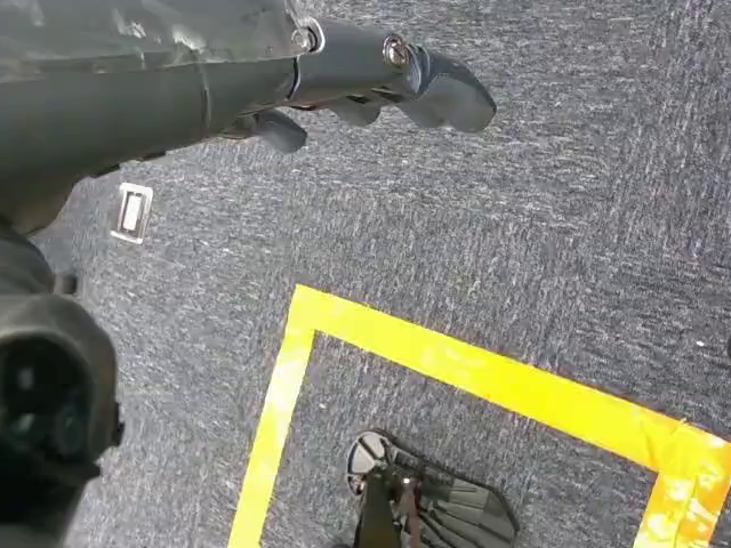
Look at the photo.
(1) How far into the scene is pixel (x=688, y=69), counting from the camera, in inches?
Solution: Roughly 20 inches
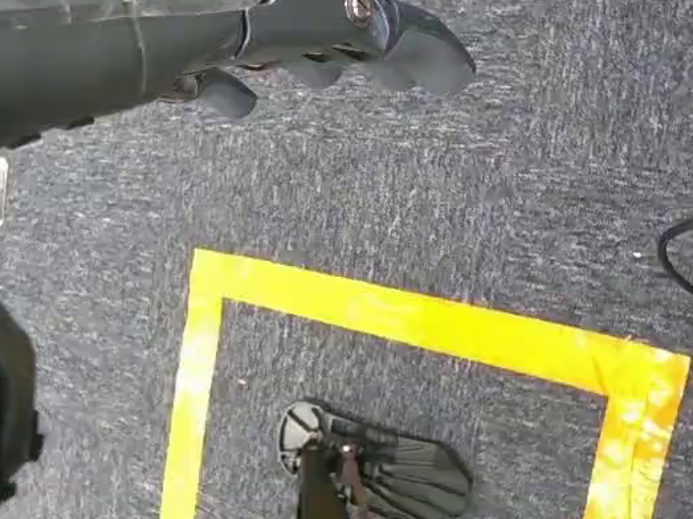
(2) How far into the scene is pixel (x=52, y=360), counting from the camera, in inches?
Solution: Roughly 35 inches
